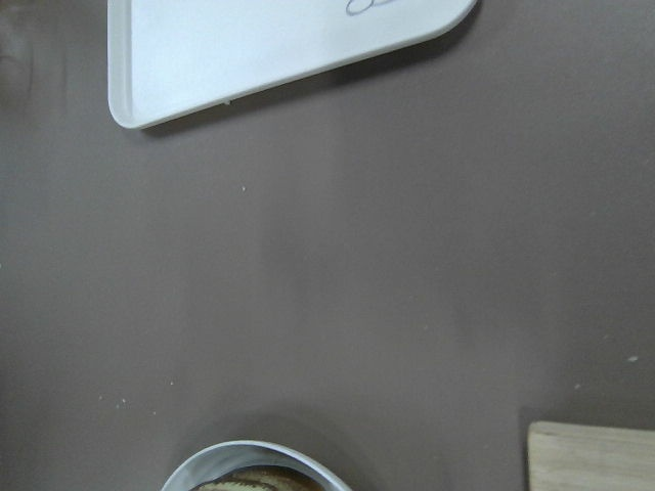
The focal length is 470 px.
**Report the depth value at the point at <129, 251>.**
approx. 39.1 cm

**The point at <340, 183> is further than the point at <500, 167> by how much?**
approx. 4.5 cm

**What depth does the camera see the point at <259, 343> at?**
approx. 32.6 cm

